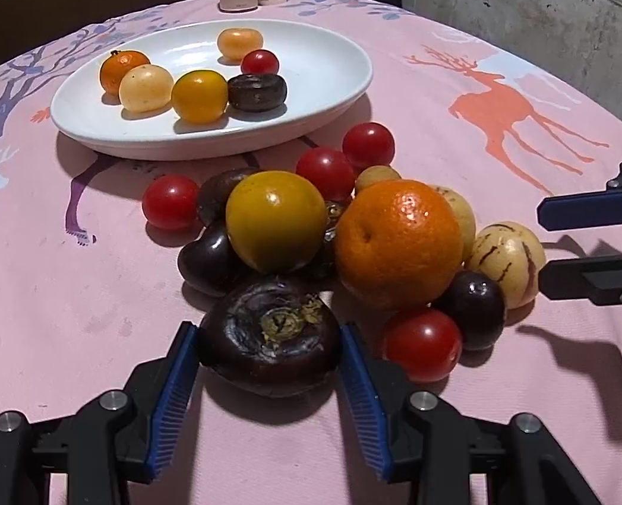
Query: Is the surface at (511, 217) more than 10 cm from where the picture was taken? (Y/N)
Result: Y.
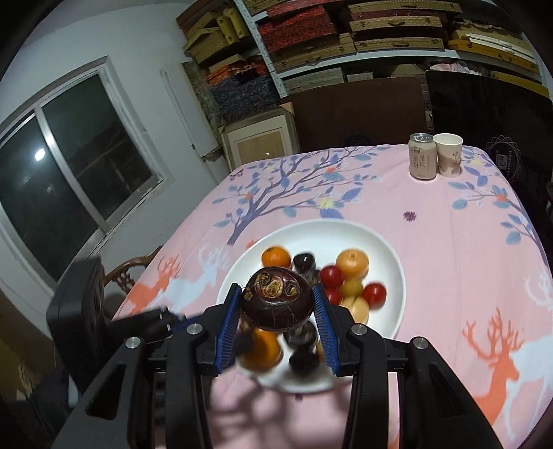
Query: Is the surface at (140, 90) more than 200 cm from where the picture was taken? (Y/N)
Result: N.
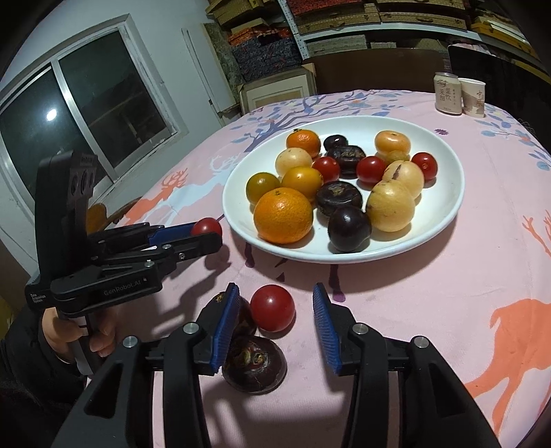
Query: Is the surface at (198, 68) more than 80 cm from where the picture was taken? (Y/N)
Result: Y.
